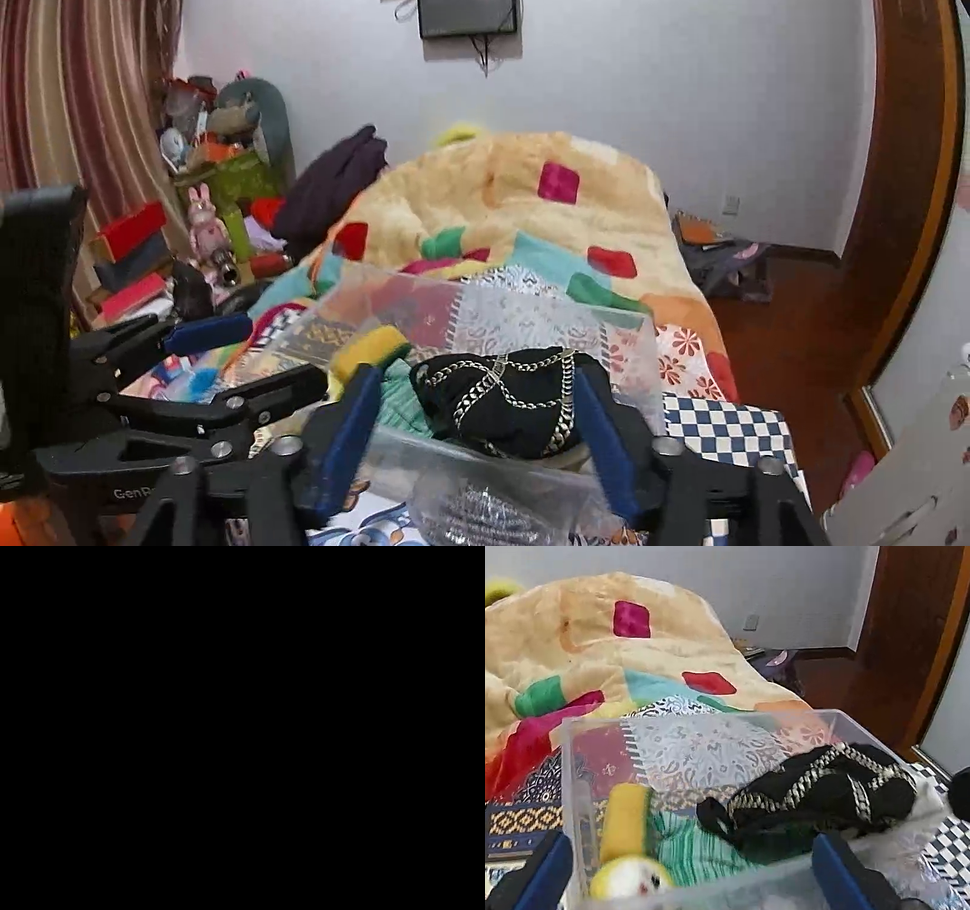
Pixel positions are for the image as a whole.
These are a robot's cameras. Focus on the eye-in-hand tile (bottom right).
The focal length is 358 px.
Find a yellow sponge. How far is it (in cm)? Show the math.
Location: (625, 813)
Endpoints: (602, 823), (647, 824)
Size in the image = sqrt((647 - 602)**2 + (824 - 823)**2) = 45 px
Physical size ~ 2.9 cm
Distance from the camera = focal length * physical size / size in the image = 358 * 2.9 / 45 = 23.1 cm
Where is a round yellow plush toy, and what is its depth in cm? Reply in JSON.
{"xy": [630, 882], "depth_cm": 16.7}
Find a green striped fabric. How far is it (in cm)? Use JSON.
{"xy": [693, 848], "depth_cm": 22.0}
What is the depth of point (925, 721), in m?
1.20
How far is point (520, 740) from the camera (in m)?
0.44
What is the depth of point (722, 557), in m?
1.57
